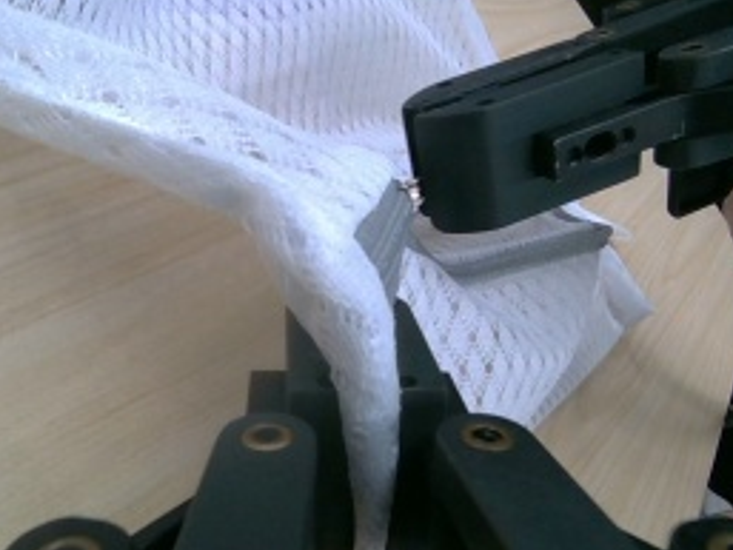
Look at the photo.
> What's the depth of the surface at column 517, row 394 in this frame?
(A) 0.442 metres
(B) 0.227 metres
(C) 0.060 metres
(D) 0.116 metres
B
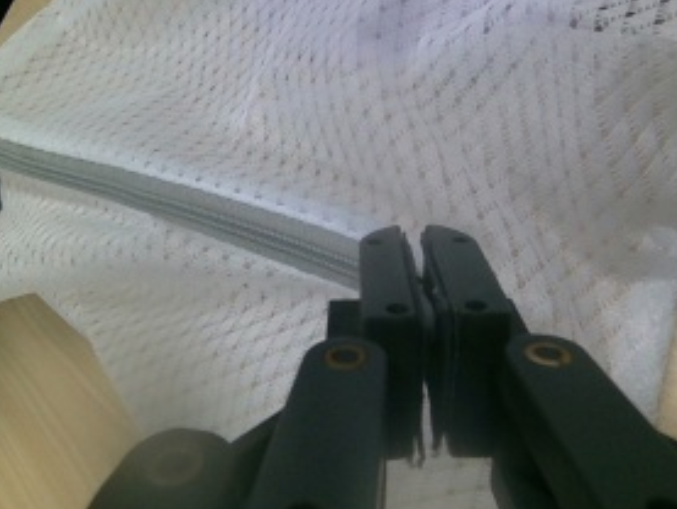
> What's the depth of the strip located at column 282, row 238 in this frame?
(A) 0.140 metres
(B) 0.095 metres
A
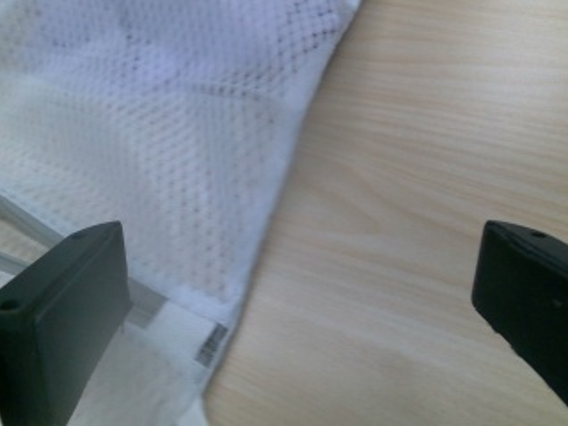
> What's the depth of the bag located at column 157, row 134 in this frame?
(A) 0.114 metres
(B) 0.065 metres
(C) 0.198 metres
C
